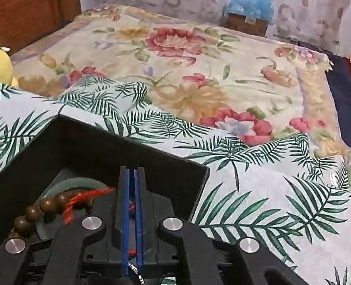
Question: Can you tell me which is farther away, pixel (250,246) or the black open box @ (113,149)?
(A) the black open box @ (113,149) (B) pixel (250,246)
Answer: A

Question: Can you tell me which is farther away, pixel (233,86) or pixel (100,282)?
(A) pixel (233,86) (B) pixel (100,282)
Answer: A

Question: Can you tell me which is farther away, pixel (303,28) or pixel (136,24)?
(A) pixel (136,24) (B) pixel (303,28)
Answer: B

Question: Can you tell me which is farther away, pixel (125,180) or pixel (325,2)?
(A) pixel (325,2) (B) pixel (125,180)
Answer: A

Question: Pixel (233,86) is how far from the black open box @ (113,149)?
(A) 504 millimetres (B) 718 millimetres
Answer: B

